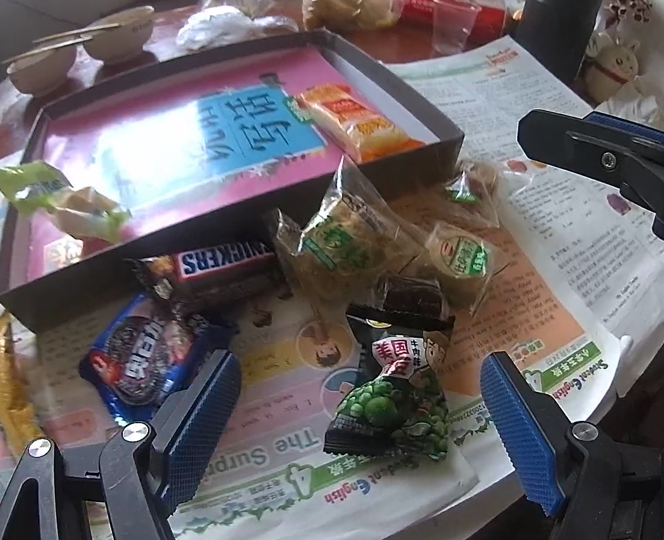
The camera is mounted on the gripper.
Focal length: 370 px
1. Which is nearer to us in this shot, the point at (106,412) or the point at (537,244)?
The point at (106,412)
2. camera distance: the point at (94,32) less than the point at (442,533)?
Nope
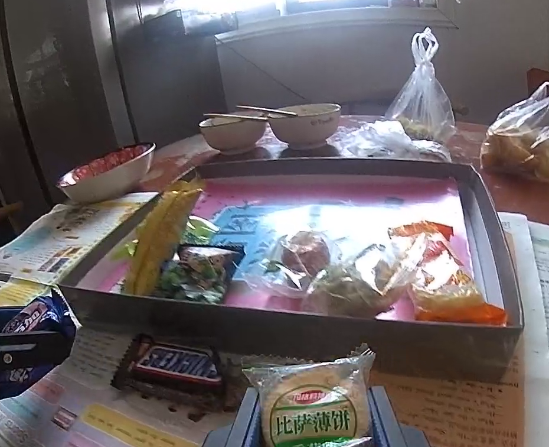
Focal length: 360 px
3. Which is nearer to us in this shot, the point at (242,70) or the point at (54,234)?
The point at (54,234)
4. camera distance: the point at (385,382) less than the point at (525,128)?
Yep
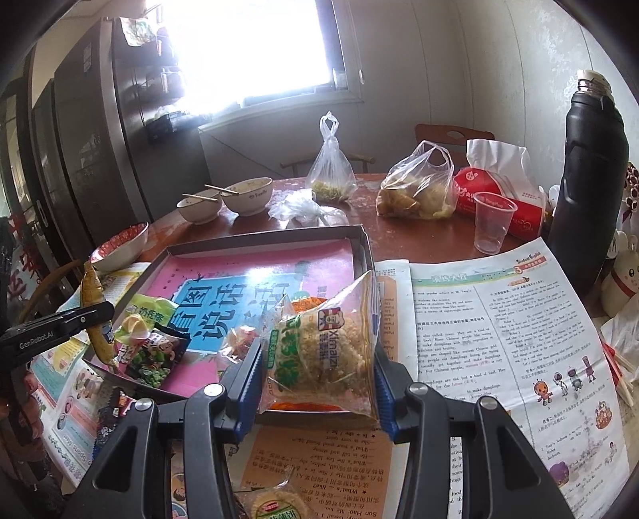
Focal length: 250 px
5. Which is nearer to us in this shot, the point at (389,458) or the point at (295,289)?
The point at (389,458)
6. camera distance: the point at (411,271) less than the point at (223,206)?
Yep
